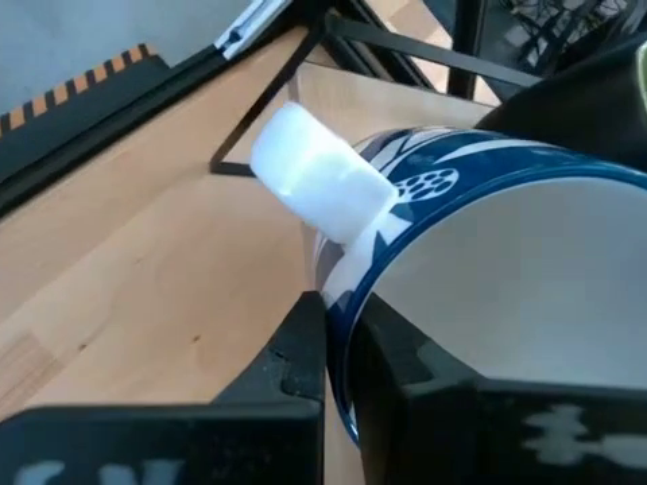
With left and right reversed by mistake, which of the handle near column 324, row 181 or the mug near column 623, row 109 would be picked as 'the one on the right'? Answer: the handle
Should I tell a person facing the camera to turn to their right from the handle to find the mug? Answer: no
Would a camera move just long enough to touch the mug be too short to touch the handle? Answer: no
